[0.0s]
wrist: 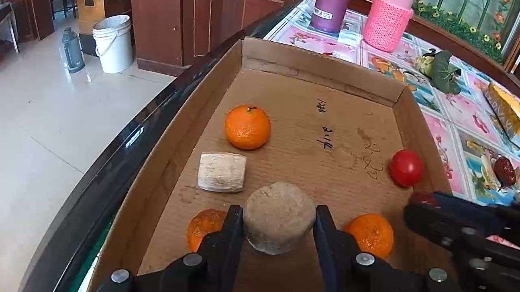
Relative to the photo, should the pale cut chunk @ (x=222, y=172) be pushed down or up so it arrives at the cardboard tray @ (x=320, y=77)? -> up
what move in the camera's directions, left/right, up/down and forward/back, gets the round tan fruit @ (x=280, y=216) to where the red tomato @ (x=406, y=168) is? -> 10.5 cm to the right, then 1.4 cm up, then 7.8 cm forward
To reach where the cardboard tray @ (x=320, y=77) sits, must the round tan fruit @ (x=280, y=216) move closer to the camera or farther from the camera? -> farther
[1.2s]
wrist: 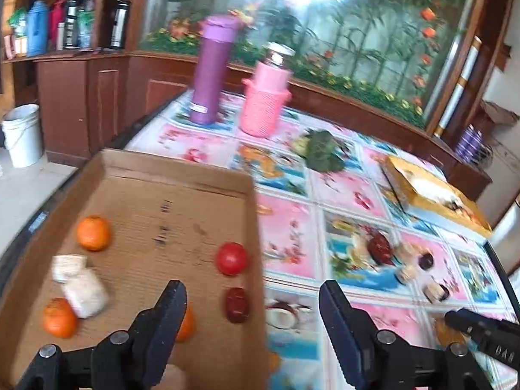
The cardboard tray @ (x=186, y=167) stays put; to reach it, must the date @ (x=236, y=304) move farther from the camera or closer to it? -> farther
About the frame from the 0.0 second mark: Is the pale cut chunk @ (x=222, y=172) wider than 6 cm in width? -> no
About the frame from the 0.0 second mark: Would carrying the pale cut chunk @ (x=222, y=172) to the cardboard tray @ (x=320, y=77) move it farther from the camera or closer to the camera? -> farther
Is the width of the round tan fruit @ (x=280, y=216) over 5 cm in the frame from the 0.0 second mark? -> no
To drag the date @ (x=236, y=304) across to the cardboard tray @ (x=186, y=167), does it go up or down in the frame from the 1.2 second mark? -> up
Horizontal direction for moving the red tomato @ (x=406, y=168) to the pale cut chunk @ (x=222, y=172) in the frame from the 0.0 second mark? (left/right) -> left
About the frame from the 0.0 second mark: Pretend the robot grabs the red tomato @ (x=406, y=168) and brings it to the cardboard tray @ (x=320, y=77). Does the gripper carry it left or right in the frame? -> left
